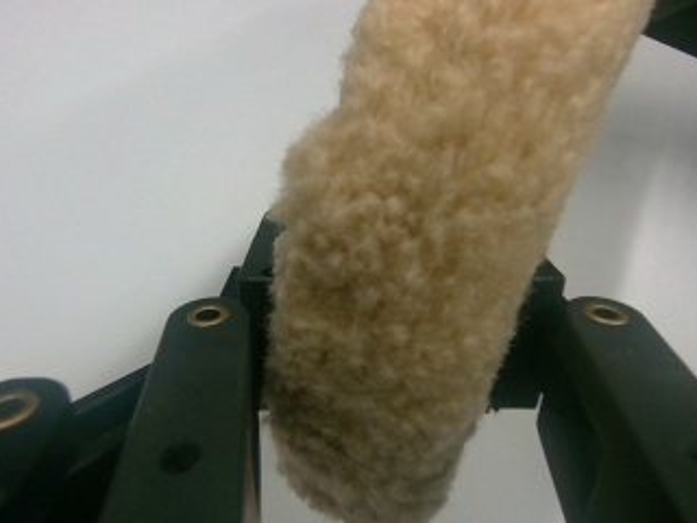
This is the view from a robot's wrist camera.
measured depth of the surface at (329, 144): 71 mm
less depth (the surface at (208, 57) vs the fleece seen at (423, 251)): The fleece seen at (423, 251)
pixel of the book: Not in this picture
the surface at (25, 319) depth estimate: 168 mm
